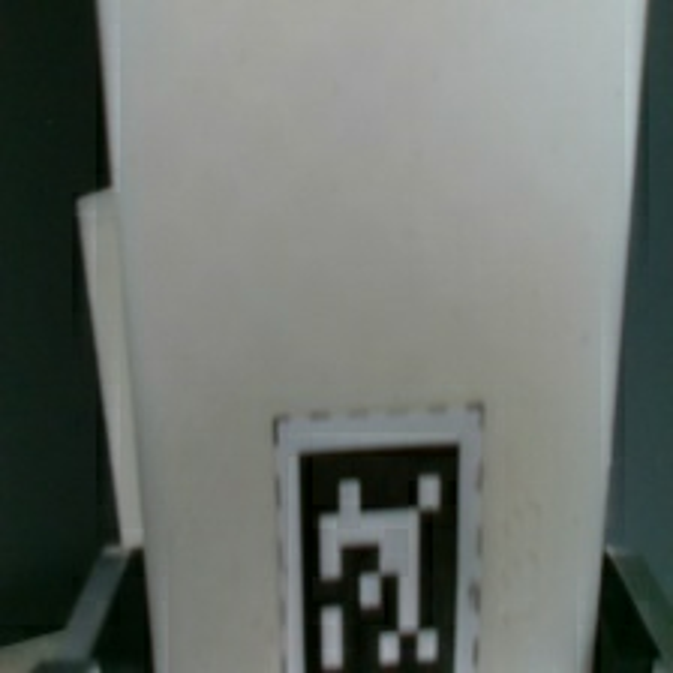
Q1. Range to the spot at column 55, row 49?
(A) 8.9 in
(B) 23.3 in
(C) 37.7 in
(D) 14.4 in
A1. (A)

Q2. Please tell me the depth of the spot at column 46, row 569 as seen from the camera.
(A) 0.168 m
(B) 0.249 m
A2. (B)

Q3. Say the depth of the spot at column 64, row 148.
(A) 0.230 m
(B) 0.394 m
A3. (A)

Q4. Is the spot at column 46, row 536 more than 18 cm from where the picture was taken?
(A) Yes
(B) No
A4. (A)

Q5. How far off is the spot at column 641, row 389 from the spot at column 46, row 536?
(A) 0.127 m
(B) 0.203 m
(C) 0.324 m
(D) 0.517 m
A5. (C)

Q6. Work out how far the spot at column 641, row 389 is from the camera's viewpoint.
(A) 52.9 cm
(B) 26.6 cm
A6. (B)

